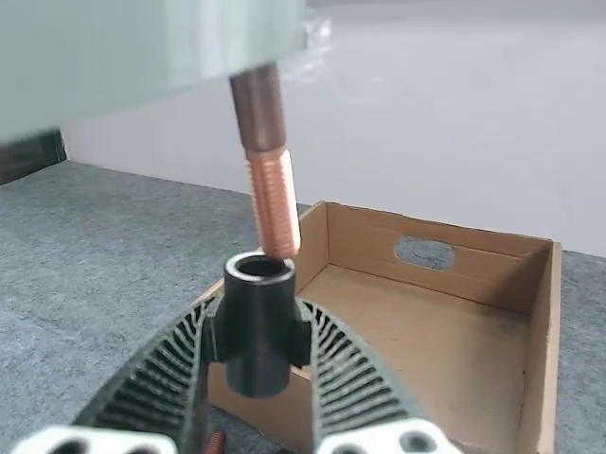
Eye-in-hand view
1. Need depth of the black sleeve at [257, 331] from the camera. I need it in millimetres.
112 millimeters
2. From this vantage point, how far off is pixel [328, 288]? I need it in millimetres.
361 millimeters
3. Which sits closer to the camera, pixel [411, 79] or pixel [549, 286], in this frame?
pixel [549, 286]
4. What's the additional depth of pixel [428, 59] compared with pixel [44, 408]? I need it in millimetres.
164 millimeters
5. Need the closer of pixel [58, 402] and pixel [502, 220] to the camera.
pixel [58, 402]
6. Roughly how far is the black sleeve at [257, 331] from pixel [549, 286] in the actual scene? I need it in millimetres.
228 millimeters
